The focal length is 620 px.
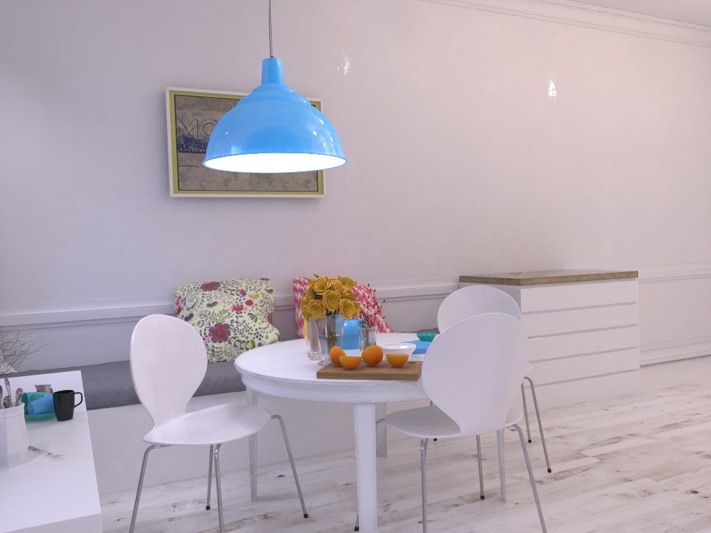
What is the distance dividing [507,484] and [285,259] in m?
1.91

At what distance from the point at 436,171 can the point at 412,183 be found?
0.71 ft

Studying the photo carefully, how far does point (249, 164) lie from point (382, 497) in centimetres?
154

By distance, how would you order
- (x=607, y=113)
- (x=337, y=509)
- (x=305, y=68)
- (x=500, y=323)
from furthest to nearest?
(x=607, y=113) → (x=305, y=68) → (x=337, y=509) → (x=500, y=323)

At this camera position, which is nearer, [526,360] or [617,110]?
[526,360]

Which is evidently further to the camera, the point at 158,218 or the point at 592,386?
the point at 592,386

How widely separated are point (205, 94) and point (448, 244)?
1941mm

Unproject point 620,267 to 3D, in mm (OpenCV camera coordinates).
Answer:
(2221, 9, 5163)

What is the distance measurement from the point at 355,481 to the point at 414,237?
6.37 ft

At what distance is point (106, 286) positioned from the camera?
345 cm

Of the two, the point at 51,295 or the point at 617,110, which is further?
the point at 617,110

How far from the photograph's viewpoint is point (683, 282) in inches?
217

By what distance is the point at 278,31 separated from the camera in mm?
3860

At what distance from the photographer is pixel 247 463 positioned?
3.05 m

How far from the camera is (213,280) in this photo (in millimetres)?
3709

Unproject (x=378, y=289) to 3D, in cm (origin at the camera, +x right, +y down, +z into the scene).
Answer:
(15, 16, 417)

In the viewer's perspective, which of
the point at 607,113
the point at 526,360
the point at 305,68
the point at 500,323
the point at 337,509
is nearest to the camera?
the point at 500,323

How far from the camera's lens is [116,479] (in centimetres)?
279

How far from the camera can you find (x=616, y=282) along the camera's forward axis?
4179mm

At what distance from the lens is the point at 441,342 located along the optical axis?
1978 millimetres

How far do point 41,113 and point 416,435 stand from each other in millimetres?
2661

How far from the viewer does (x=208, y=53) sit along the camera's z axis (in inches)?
145

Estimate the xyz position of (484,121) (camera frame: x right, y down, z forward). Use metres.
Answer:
(0.95, -1.07, 4.55)
